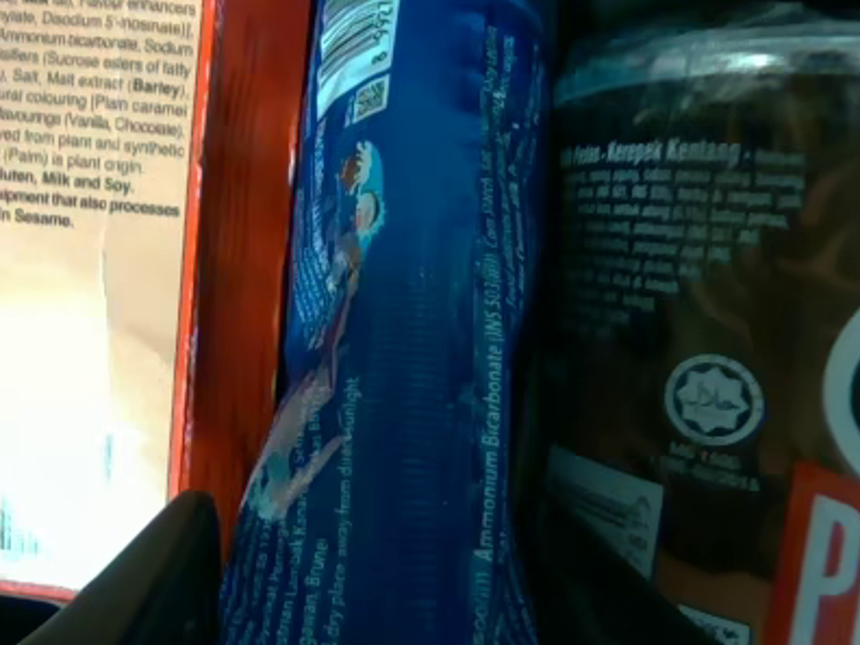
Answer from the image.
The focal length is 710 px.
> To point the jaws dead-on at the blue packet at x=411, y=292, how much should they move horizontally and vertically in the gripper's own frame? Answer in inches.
0.2 inches right, 1.4 inches up
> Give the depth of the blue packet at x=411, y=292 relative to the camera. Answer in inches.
3.3 inches
